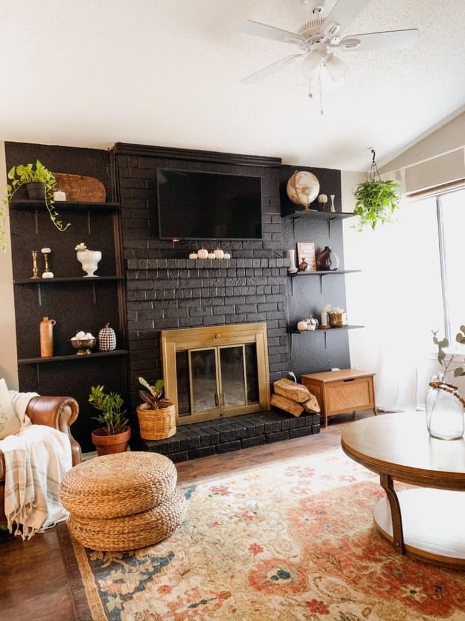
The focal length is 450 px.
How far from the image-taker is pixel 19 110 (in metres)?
3.08

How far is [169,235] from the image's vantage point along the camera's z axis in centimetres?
371

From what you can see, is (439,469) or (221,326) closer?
(439,469)

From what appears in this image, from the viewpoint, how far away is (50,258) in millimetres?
3539

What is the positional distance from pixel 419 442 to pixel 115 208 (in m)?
2.74

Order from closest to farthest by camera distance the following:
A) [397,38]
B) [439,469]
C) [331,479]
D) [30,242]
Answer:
[439,469]
[397,38]
[331,479]
[30,242]

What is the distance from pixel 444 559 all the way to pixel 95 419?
2607 millimetres

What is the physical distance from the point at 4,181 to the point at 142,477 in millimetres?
2479

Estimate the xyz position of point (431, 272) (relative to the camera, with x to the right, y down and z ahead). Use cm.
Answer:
(192, -37, 439)

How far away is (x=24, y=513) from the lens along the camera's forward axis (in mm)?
2447

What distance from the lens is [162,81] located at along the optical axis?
9.91 ft

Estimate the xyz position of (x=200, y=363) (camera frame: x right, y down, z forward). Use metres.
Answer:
(-0.28, 0.46, 3.91)

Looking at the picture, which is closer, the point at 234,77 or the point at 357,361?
the point at 234,77

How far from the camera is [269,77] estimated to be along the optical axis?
3.19 metres

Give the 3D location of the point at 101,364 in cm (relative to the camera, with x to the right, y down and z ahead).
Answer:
(-107, 44, 369)

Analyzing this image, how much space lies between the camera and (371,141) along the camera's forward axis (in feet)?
14.0

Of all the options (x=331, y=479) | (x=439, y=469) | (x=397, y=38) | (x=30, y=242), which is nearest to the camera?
(x=439, y=469)

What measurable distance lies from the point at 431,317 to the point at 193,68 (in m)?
3.10

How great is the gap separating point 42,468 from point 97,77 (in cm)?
240

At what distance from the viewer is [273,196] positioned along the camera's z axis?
14.1 ft

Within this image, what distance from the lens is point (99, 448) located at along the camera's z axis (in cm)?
338

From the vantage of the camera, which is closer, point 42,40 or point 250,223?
point 42,40

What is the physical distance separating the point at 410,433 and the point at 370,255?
286 centimetres
